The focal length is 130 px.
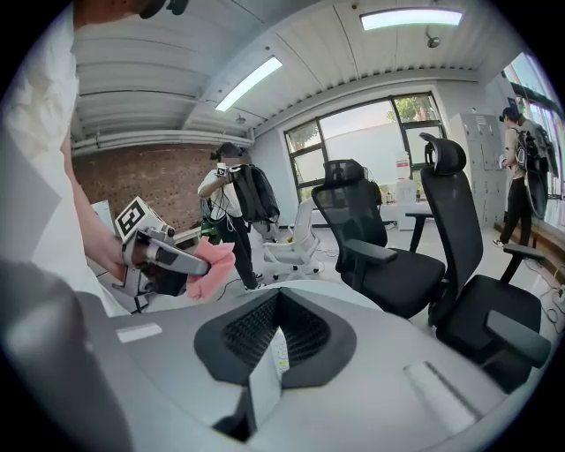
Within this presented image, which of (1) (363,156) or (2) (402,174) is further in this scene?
(1) (363,156)

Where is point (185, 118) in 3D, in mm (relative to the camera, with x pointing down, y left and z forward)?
(-2042, 1849, 1839)

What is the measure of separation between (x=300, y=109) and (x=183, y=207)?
11.494 ft

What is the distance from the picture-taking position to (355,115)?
2.36 meters

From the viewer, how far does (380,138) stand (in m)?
2.24

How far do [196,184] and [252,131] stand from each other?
2279mm

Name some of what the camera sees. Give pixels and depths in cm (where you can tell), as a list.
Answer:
- remote (277, 349)
- cloth (215, 262): 18.7 cm

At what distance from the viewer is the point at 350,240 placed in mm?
563

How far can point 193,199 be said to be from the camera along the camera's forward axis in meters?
2.60

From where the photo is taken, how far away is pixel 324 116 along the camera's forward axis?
8.978ft

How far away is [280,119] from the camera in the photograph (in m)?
2.97

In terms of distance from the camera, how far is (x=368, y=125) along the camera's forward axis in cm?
229.4

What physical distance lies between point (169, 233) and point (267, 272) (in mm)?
1805

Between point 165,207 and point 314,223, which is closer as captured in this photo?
point 165,207

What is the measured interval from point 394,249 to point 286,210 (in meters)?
3.17

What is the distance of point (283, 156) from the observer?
3371 mm

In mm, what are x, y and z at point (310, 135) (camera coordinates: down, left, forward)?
(-2372, -771, 3142)

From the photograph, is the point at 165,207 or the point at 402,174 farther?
the point at 165,207
